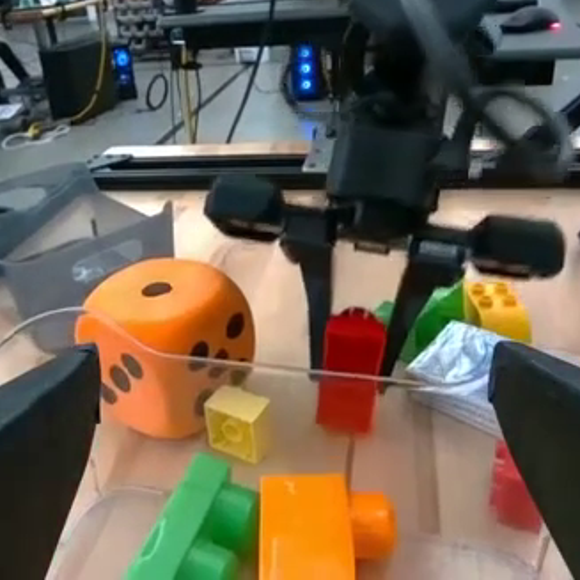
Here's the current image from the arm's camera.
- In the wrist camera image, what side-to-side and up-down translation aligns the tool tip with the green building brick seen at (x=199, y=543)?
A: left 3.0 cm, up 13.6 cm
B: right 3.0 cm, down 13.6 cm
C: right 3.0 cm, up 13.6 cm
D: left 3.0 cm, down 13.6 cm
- D
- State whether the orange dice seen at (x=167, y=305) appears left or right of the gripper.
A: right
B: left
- B
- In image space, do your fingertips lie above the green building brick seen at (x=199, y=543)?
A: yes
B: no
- A
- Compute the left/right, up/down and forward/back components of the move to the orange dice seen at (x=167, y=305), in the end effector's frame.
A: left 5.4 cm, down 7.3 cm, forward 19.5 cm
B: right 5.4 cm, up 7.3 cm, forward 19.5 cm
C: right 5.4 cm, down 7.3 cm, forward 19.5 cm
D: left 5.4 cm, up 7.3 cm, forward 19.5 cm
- A
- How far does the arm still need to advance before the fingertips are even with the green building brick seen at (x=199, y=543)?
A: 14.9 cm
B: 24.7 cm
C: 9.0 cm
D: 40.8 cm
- C
